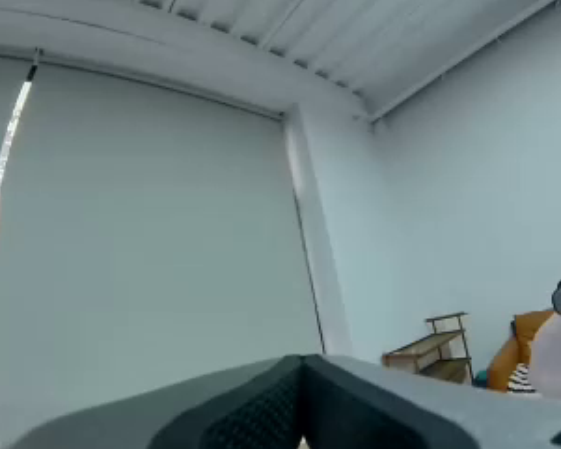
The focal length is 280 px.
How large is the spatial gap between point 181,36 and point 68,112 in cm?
81.0

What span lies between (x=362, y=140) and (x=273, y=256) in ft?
4.858

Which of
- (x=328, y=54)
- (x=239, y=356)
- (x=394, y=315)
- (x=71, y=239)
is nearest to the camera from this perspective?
(x=71, y=239)

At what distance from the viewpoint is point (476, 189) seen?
1954 millimetres

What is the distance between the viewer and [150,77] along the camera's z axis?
1.603 metres

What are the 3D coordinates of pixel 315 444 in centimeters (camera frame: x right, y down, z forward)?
(1.3, 8.7, 9.4)

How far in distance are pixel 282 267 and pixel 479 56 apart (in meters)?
2.436

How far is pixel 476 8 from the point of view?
1.626m

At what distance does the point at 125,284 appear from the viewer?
1191mm

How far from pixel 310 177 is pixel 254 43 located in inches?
43.57

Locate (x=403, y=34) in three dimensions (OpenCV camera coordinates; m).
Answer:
(0.999, -1.569, 1.914)

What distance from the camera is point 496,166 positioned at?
1.827 m

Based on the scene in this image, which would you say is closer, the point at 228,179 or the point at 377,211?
the point at 228,179

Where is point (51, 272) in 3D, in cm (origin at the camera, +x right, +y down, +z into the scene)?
(-97.9, 21.0, 101.5)

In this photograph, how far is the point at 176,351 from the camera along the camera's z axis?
1.220 metres

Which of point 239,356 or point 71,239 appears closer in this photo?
point 71,239

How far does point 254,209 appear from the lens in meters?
1.770

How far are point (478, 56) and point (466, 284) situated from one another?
6.474ft

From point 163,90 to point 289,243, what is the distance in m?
1.306

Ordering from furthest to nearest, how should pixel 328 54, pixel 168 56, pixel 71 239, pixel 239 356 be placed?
pixel 328 54, pixel 168 56, pixel 239 356, pixel 71 239

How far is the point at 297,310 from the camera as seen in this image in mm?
1705

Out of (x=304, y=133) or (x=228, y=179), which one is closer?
(x=228, y=179)

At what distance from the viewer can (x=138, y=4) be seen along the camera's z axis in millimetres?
1376
